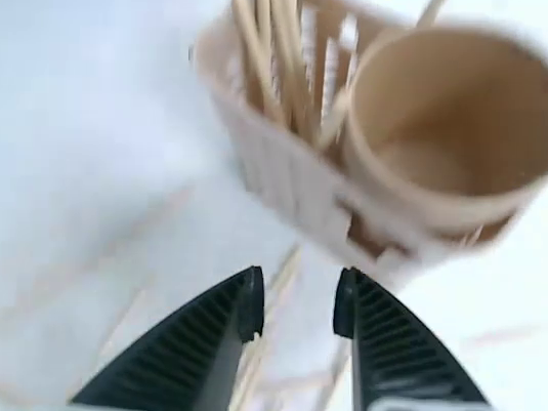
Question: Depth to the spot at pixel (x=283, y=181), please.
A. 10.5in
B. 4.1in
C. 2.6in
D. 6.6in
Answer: A.

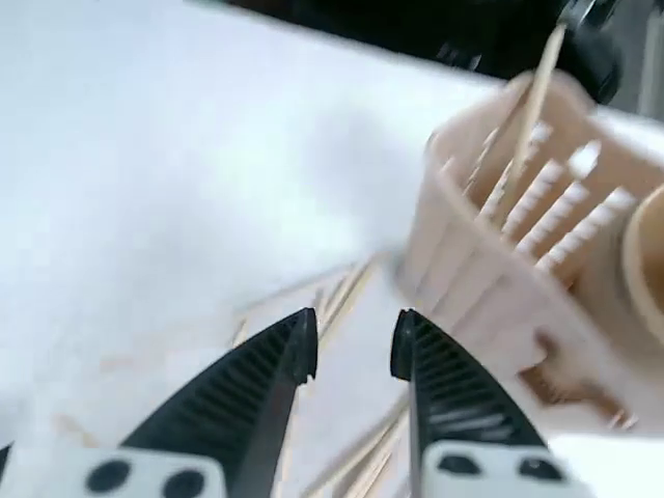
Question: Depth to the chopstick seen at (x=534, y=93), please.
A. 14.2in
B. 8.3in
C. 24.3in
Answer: B.

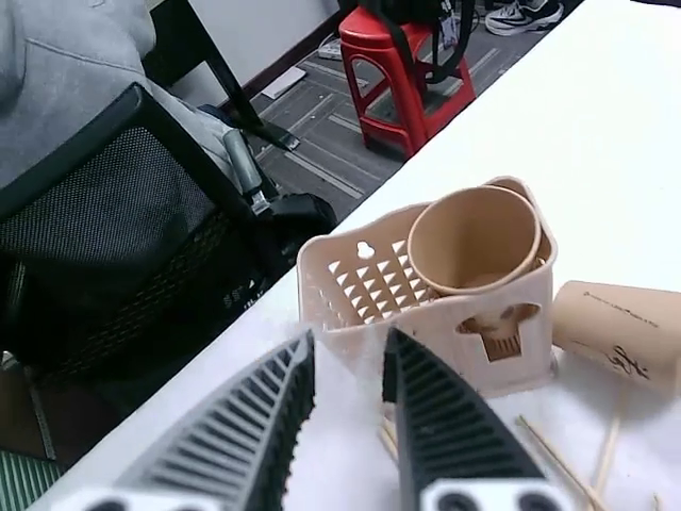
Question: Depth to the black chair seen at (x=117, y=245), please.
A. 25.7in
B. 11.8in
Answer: A.

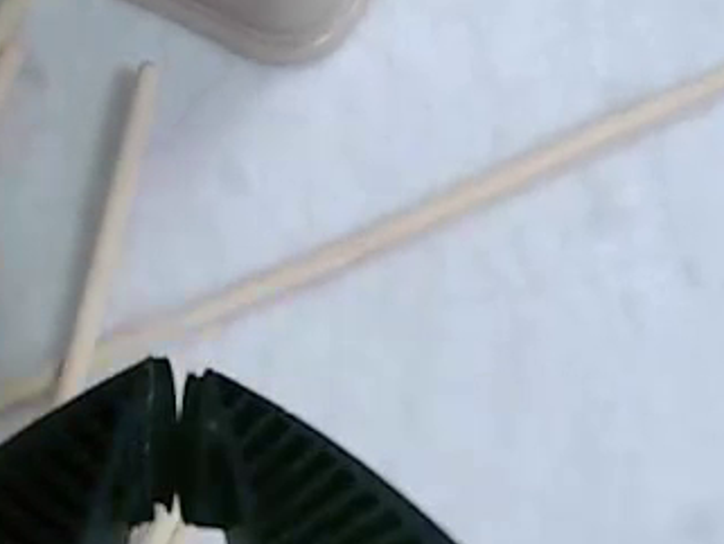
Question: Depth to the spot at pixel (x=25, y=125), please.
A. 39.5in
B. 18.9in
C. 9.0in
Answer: C.

